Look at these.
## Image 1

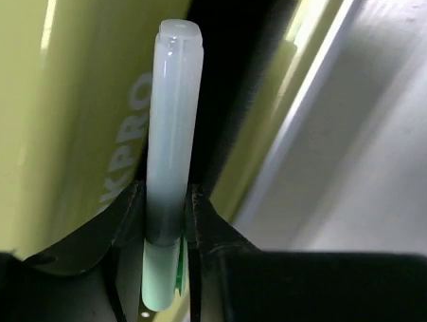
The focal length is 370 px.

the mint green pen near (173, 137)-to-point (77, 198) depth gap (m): 0.045
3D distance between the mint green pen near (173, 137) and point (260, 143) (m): 0.052
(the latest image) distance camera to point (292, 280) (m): 0.033
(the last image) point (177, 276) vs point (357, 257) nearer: point (357, 257)
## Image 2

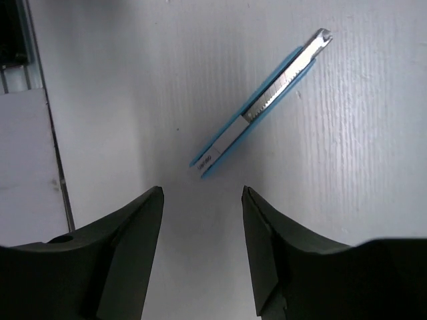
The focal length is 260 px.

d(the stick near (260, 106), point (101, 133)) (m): 0.147
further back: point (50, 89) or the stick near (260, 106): point (50, 89)
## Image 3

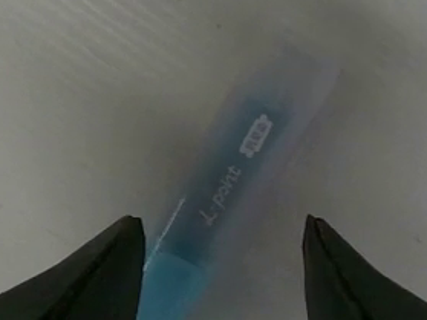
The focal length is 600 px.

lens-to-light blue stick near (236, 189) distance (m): 0.176
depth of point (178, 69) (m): 0.174
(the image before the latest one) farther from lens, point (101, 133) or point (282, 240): point (101, 133)
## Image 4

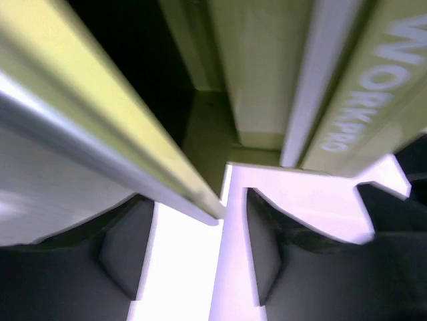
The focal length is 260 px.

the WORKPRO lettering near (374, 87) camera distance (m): 0.119
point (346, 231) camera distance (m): 0.751
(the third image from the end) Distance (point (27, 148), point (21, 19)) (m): 0.120
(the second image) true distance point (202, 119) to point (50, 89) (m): 0.153
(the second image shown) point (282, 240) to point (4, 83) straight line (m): 0.306
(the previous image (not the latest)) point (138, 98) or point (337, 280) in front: point (337, 280)
